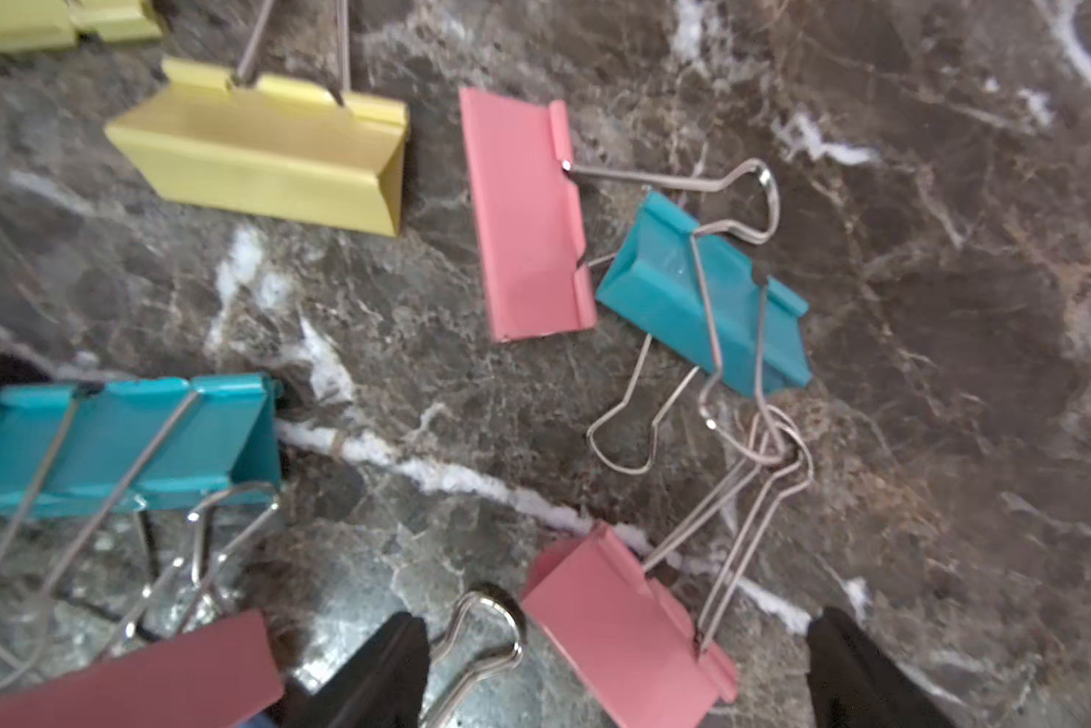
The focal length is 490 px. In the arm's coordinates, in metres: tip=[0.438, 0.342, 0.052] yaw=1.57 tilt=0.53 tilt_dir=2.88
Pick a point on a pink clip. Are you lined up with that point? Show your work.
Pink clip: pixel (627, 666)
Where the gripper would land: (603, 606)
Error right in the image ≈ 0.006 m
Error up in the image ≈ -0.014 m
Image right, in the arm's axes = (cos(yaw), sin(yaw)) = (cos(1.57), sin(1.57)) = (0.001, 1.000)
Image up, in the arm's axes = (-sin(yaw), cos(yaw)) = (-1.000, 0.001)
Move = error right · image right + error up · image up = 0.006 · (0.001, 1.000) + (-0.014) · (-1.000, 0.001) = (0.014, 0.006) m
New position = tip + move = (0.438, 0.342) + (0.014, 0.006) = (0.452, 0.348) m
Distance to move = √(0.014² + 0.006²) = 0.015 m
Lined up (within 0.02 m)? 0.015 < 0.02, so yes
